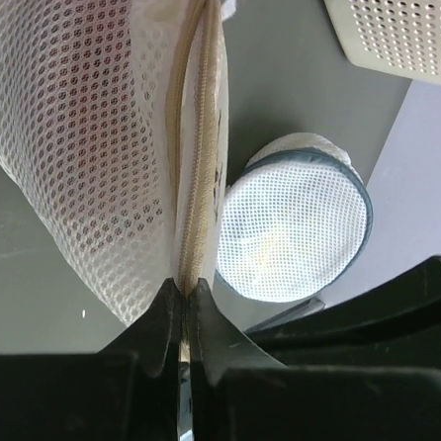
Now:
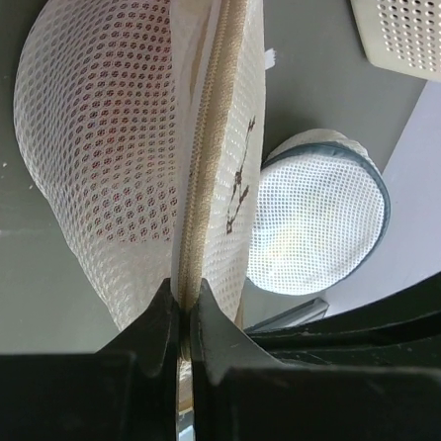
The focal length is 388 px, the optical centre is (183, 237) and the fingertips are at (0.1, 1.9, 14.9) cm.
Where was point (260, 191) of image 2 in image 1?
[238, 200]
